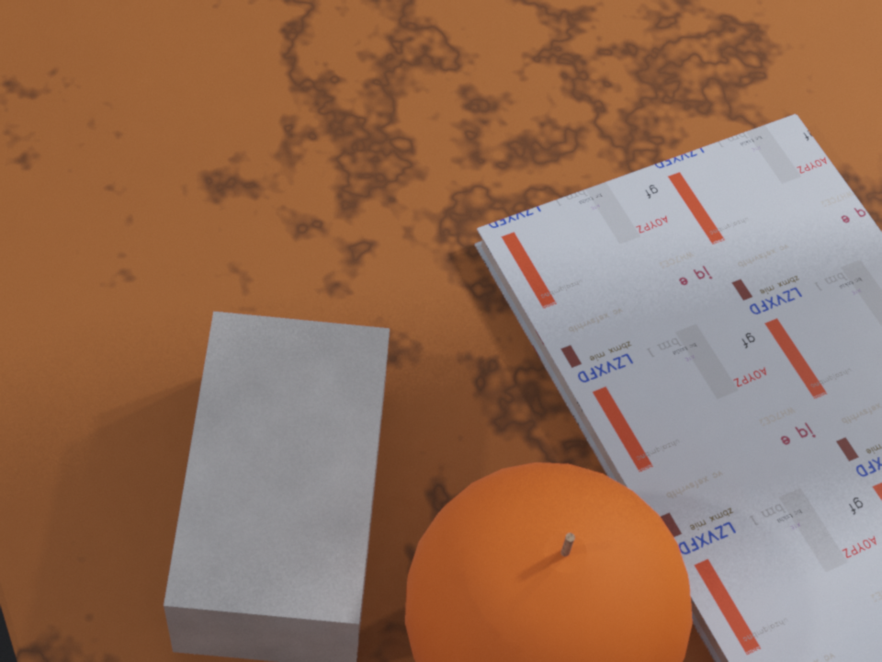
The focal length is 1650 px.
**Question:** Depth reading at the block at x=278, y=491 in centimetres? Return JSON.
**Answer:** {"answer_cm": 49.7}

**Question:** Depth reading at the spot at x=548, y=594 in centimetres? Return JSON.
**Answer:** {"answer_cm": 44.5}

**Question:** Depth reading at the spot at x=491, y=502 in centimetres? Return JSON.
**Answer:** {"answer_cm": 46.5}

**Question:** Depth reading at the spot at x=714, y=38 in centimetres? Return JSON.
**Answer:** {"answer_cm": 65.4}

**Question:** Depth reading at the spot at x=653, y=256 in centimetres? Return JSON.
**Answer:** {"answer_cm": 58.5}

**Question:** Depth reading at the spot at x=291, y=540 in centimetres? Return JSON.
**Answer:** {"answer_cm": 48.9}

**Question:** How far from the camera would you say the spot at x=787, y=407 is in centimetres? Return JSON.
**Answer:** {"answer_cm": 55.6}

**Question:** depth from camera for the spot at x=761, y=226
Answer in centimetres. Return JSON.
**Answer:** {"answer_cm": 59.5}

